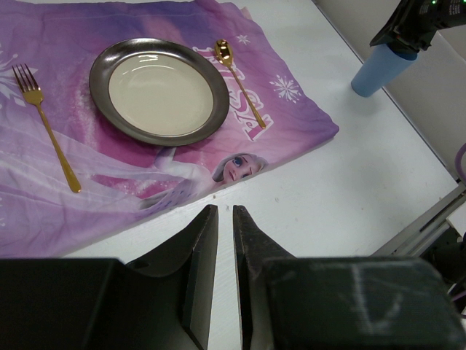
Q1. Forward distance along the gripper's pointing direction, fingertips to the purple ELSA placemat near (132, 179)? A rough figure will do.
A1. 0.17 meters

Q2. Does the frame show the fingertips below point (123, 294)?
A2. No

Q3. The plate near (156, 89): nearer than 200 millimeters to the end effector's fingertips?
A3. No

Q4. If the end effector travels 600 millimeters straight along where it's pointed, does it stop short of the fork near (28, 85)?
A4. No

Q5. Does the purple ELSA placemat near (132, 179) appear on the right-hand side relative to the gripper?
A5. No

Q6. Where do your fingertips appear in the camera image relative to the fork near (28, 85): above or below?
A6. Below

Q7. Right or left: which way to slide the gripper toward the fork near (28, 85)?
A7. Left

